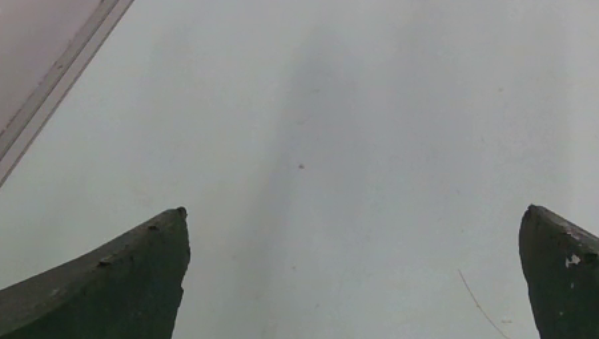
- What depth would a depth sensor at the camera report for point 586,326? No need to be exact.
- 10 cm.
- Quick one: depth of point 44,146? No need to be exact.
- 31 cm.
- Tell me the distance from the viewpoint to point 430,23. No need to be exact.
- 33 cm.
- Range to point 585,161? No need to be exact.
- 27 cm.
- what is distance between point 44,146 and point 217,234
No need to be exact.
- 11 cm.
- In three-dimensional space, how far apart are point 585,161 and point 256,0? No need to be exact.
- 21 cm.
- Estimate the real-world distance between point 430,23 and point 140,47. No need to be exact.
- 17 cm.
